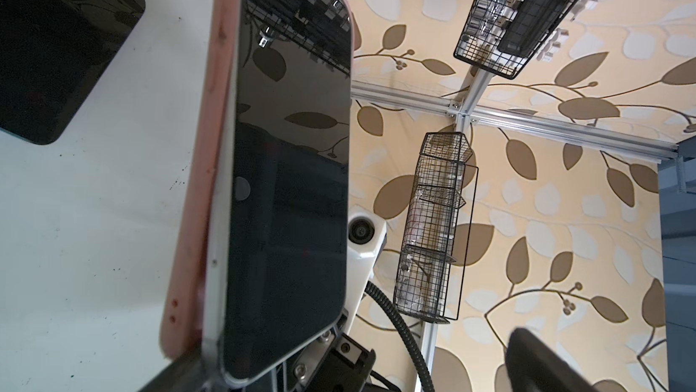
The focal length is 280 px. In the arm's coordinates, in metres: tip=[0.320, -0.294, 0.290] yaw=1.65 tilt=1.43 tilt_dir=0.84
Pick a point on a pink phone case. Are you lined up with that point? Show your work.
Pink phone case: pixel (180, 327)
Going straight down, the gripper lands at: (280, 327)
Gap right in the picture ≈ -0.001 m
Gap up in the picture ≈ 0.021 m
Picture right, in the arm's axes = (cos(yaw), sin(yaw)) = (cos(1.65), sin(1.65)) = (-0.079, 0.997)
Picture up, in the arm's axes = (-sin(yaw), cos(yaw)) = (-0.997, -0.079)
Move = gap right × picture right + gap up × picture up = -0.001 × (-0.079, 0.997) + 0.021 × (-0.997, -0.079) = (-0.021, -0.003) m
New position = tip + move = (0.320, -0.294) + (-0.021, -0.003) = (0.299, -0.297) m
Distance to move = √((-0.021)² + (-0.003)²) = 0.021 m
Lined up (within 0.02 m)? 0.021 ≥ 0.02, so no
